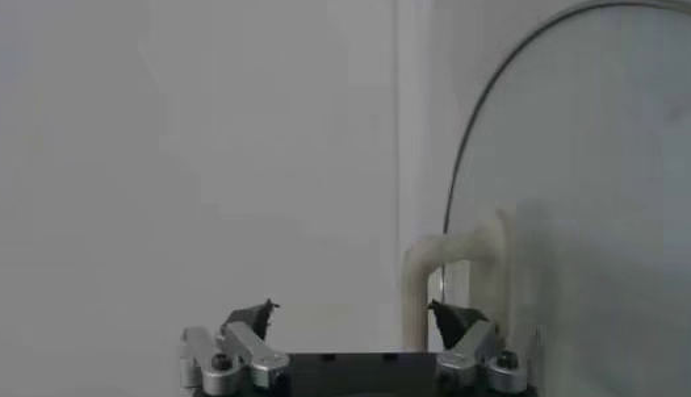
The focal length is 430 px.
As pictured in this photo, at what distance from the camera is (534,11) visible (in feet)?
0.745

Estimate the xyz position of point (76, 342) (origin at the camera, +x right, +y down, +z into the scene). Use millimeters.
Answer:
(-331, 177, 512)

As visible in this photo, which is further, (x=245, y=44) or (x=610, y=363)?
(x=245, y=44)

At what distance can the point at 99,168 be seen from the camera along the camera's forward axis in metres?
0.501

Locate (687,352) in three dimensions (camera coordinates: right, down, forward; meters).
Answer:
(0.109, 0.049, 0.140)

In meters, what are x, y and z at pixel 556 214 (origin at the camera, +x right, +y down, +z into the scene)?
(0.100, 0.008, 0.207)

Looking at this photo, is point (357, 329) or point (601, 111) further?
point (357, 329)

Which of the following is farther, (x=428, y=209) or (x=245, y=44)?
(x=245, y=44)

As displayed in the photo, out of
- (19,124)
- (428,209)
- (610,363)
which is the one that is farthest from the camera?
(19,124)

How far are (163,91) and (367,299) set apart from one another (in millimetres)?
359

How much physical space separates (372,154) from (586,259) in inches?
15.01

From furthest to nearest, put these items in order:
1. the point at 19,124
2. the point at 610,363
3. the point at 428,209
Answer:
the point at 19,124 → the point at 428,209 → the point at 610,363

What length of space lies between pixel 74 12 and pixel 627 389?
23.71 inches

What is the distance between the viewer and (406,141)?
486 mm

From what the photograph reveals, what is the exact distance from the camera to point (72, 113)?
493mm

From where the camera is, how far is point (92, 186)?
19.74 inches

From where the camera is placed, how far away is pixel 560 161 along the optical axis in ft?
0.674

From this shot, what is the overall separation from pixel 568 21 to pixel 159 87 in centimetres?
44.7

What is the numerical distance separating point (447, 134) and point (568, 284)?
187 mm

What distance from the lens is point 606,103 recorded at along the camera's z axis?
0.175 m

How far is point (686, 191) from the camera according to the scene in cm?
14.0

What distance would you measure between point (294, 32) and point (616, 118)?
432 mm

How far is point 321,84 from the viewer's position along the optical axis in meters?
0.537
